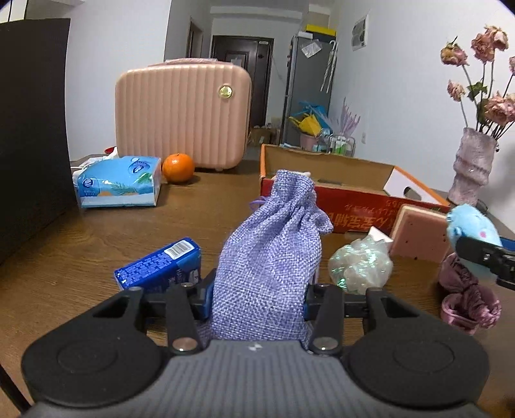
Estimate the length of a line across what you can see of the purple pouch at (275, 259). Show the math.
Physical span ≈ 5.0 cm
Opposite edges: (222, 248), (316, 268)
Span in pixels = √((316 - 222)² + (268 - 248)²) = 96 px
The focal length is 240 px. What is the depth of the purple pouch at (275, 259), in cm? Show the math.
Depth = focal length × physical span / span in pixels = 240 × 5.0 / 96 = 12.5 cm
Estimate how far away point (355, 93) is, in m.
1.941
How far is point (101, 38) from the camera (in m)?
1.850
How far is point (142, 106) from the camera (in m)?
0.436
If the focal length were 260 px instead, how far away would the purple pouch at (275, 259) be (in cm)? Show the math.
Depth = focal length × physical span / span in pixels = 260 × 5.0 / 96 = 13.5 cm
